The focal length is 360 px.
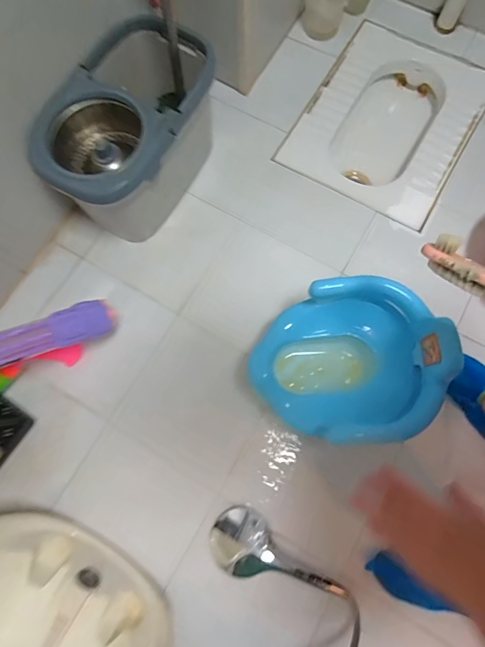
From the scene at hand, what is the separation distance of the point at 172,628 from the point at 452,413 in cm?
77.7

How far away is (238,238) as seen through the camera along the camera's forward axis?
36.52 inches

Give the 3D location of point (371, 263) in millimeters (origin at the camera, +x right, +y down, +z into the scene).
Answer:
(324, -151, 916)

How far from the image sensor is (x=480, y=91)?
100.1 cm

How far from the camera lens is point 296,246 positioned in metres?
0.92

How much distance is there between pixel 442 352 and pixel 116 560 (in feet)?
2.40

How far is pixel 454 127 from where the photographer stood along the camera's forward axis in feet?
3.27

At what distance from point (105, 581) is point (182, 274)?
25.70 inches

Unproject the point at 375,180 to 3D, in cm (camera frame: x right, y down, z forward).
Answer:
(54.8, -59.1, 150.3)

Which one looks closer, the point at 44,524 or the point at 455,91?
the point at 44,524

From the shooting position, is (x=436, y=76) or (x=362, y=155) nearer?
(x=436, y=76)

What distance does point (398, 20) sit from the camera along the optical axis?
1.04 m

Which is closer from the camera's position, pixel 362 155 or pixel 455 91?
pixel 455 91

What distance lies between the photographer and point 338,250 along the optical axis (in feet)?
3.01

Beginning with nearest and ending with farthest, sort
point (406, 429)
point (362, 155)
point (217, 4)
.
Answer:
point (406, 429) < point (217, 4) < point (362, 155)

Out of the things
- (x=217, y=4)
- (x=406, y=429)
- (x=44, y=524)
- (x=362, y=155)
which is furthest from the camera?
(x=362, y=155)

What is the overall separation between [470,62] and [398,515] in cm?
123.7

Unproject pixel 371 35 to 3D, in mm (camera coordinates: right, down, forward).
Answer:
(372, -833, 1053)

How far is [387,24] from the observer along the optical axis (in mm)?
1050

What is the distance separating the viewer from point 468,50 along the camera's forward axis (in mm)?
1025

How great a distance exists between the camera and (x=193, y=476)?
805 millimetres

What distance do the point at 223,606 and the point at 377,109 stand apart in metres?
1.46

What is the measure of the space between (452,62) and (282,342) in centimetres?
97.6
